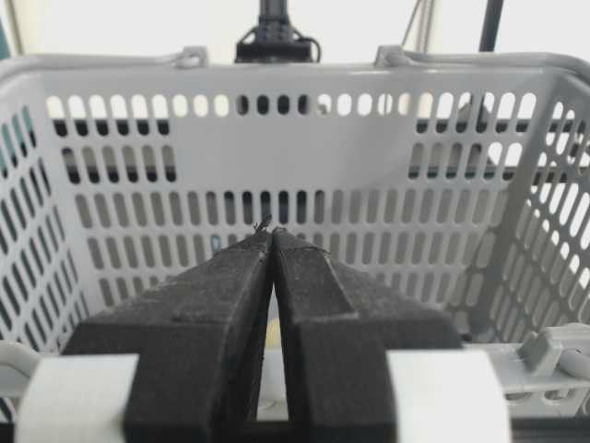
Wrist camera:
From this vantage point, how far off is the point at (345, 55)? Report lengths in centimeters. Round it.
Answer: Maybe 140 centimeters.
distance camera the basket near (369, 185)
Report lengths in centimeters. Round it.
Answer: Around 52 centimeters.
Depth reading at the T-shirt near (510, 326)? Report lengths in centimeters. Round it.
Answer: I can't tell, because I don't see any T-shirt.
What's the distance to the point at (264, 137) from the camera position? Report lengths in centimeters. Round it.
Answer: Its depth is about 49 centimeters.
